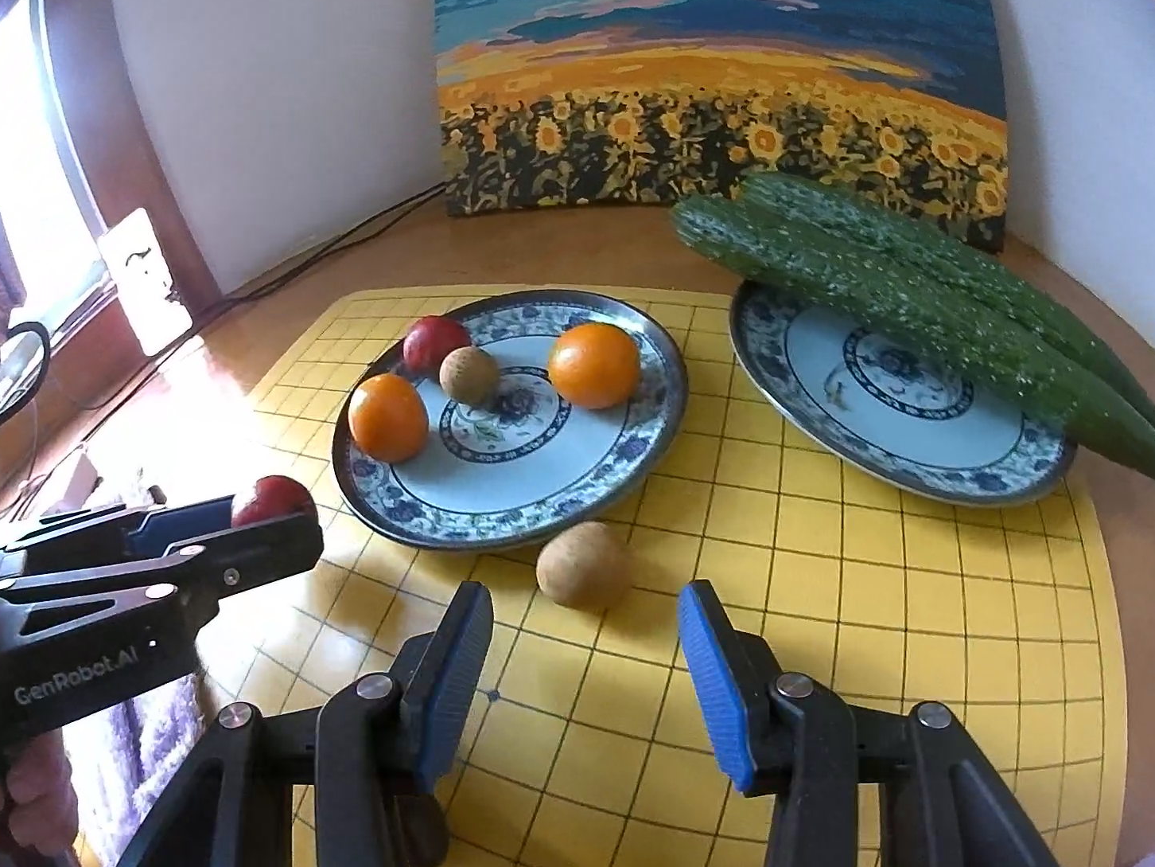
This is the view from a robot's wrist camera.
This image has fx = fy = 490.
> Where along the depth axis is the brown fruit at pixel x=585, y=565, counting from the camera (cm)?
13.0 cm
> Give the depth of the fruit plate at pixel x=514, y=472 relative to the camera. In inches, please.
7.1 in
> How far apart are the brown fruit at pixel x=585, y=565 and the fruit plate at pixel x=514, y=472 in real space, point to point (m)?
0.061 m
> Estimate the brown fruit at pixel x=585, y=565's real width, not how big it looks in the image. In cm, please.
2.6 cm
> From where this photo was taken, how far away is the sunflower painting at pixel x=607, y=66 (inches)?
11.5 in
